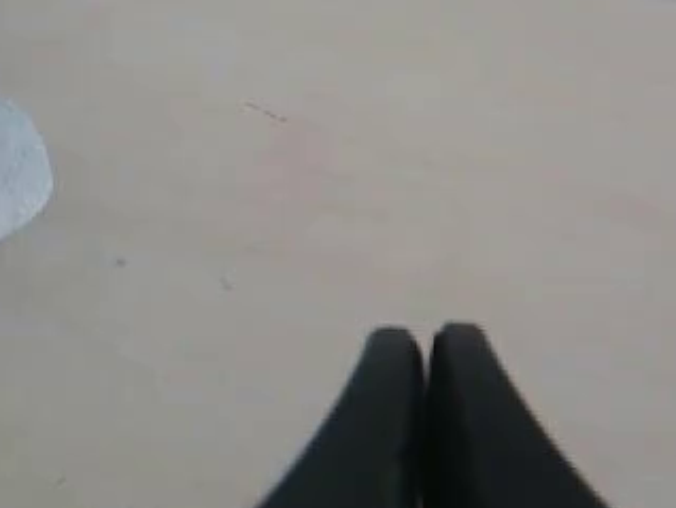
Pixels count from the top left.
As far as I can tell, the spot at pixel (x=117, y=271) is 40 cm from the camera.
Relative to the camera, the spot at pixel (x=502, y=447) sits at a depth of 9 cm.
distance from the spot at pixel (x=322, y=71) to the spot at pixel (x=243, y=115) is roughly 6 cm
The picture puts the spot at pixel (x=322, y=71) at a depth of 52 cm.
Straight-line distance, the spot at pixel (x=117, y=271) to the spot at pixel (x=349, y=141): 13 cm.
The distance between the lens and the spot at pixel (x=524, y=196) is 46 cm.
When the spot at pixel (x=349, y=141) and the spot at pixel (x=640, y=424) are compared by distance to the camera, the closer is the spot at pixel (x=640, y=424).
